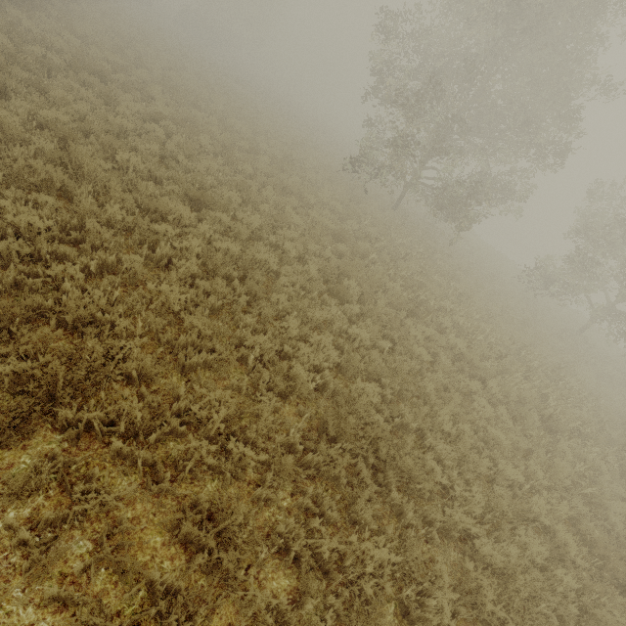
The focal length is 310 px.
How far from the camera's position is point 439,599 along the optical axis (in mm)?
3896

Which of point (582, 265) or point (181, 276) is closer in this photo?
point (181, 276)

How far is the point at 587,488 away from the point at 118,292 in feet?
34.7

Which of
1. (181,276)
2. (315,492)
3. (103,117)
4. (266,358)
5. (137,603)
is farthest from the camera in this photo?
(103,117)

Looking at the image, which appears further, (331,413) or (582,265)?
(582,265)

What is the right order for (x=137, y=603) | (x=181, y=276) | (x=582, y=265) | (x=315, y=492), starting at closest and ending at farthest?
(x=137, y=603)
(x=315, y=492)
(x=181, y=276)
(x=582, y=265)

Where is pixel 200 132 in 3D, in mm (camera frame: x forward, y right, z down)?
(12766, -4608, -7360)

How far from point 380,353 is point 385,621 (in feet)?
15.5

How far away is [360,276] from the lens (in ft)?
33.0

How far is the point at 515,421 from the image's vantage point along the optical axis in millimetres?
8617

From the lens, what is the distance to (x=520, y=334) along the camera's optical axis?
14.5 m

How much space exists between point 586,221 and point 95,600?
2835 centimetres

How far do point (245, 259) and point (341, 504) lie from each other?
18.7 ft

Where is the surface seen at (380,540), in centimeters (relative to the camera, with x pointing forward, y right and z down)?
(390, 85, 284)

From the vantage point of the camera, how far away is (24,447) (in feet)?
10.7

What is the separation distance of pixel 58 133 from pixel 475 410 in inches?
465

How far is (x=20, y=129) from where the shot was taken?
6242mm

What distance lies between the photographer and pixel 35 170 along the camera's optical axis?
5.93m

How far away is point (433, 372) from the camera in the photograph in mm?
8336

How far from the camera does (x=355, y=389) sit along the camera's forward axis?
19.6 feet

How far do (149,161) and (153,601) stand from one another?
32.2 ft

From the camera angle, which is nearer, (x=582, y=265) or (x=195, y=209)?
(x=195, y=209)

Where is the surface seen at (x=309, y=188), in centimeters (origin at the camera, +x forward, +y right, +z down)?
(1425, -16, -568)
